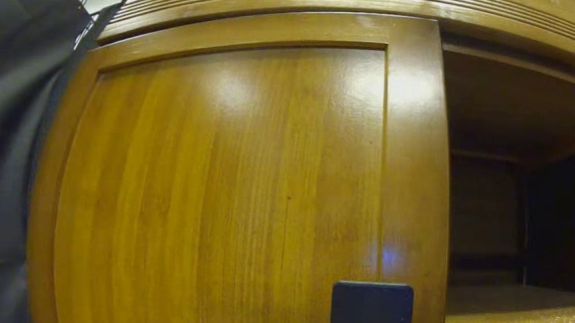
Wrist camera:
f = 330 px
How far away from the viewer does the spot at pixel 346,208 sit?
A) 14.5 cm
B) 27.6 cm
A) 14.5 cm
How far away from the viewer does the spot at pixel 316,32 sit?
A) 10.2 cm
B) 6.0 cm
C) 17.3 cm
C) 17.3 cm
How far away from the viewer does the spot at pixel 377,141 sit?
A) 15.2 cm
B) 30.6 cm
A) 15.2 cm
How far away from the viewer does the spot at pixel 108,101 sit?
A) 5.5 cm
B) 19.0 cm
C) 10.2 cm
B) 19.0 cm
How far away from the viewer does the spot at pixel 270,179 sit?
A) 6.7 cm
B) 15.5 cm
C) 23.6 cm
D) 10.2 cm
B) 15.5 cm
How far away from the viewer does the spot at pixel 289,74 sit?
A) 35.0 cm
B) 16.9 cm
B) 16.9 cm
